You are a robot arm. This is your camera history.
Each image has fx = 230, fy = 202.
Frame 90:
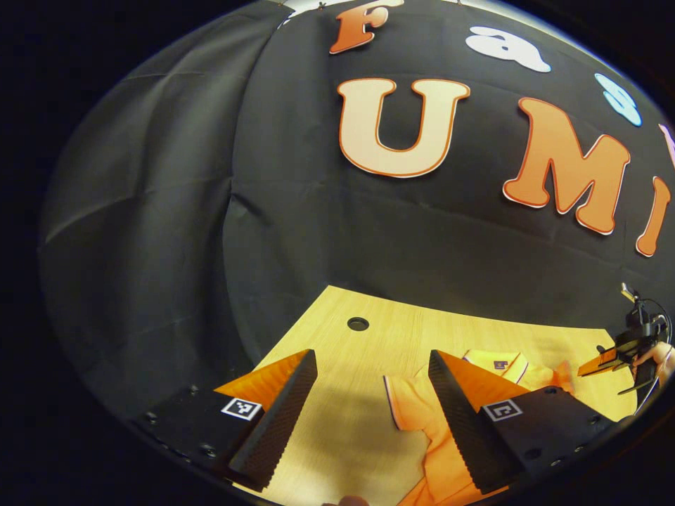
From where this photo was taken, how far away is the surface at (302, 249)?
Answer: ~0.639 m
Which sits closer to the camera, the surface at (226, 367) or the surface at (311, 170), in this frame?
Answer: the surface at (311, 170)
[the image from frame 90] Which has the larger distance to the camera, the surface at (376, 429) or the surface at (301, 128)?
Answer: the surface at (301, 128)
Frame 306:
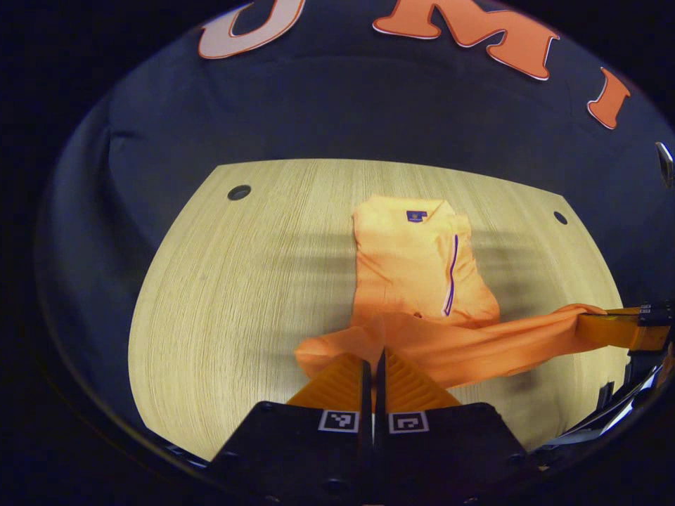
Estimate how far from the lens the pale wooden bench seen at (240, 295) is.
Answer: ~0.318 m
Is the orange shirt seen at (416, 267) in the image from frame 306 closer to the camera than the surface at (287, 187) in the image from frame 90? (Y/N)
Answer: Y
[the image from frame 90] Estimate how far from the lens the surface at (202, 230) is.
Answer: ~0.529 m
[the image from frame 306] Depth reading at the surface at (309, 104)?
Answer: ~0.391 m
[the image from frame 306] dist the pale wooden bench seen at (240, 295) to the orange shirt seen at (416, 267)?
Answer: ~0.274 m
